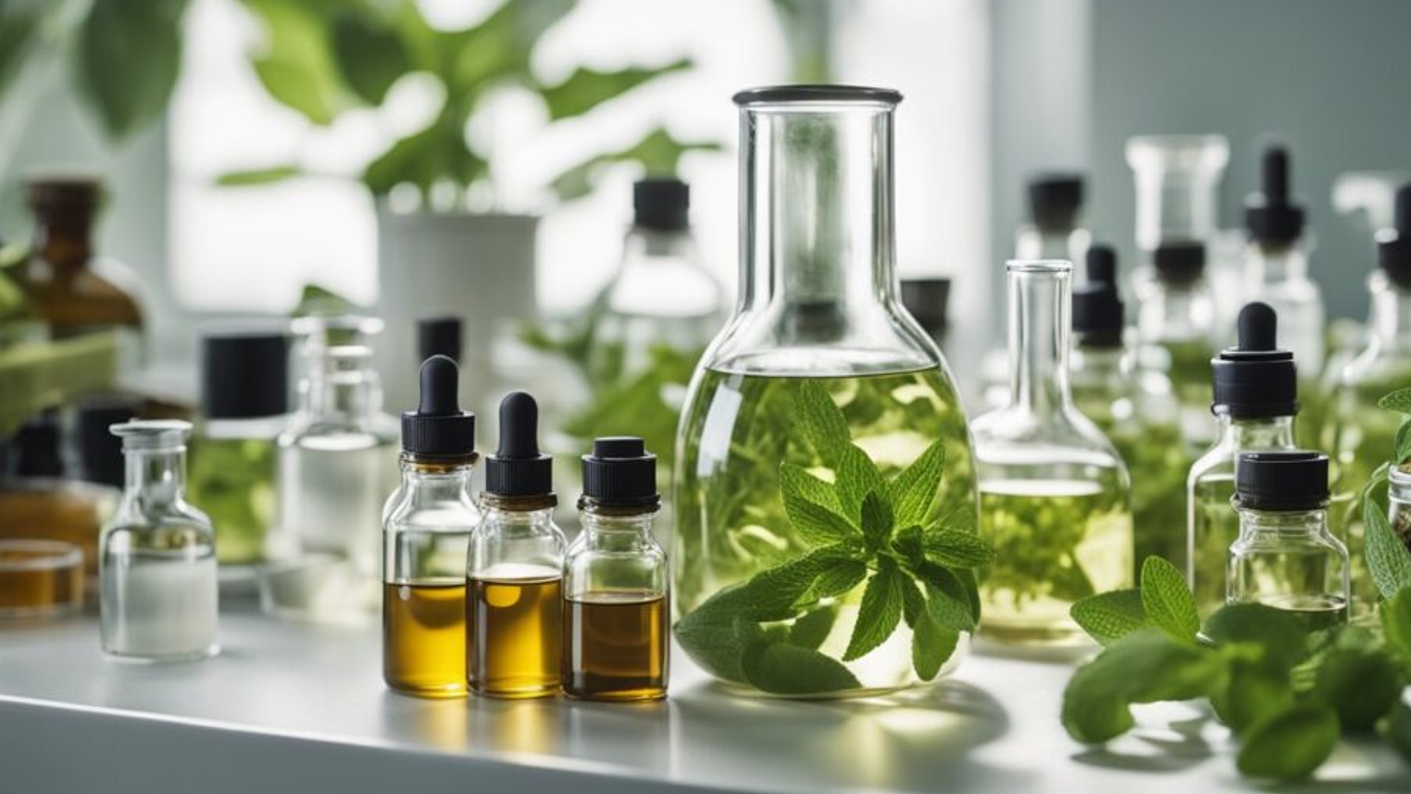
What's larger, the small amber bottle near x=516, y=568 or the small glass bottle near x=1046, y=477?
[1] the small glass bottle
[2] the small amber bottle

[1] the small glass bottle

With the gripper opened to 8 inches, will the glass flask near x=785, y=374 fit between the fingers?
[1] No
[2] Yes

[2] Yes

Which of these is bigger in the real scene: the black bottle lid near x=1255, y=369 or the glass flask near x=785, y=374?
[1] the black bottle lid
[2] the glass flask

[2] the glass flask

Grasp planning: width of the black bottle lid near x=1255, y=369?
[1] 1.0 inches
[2] 1.9 inches
[3] 0.5 inches

[1] 1.0 inches

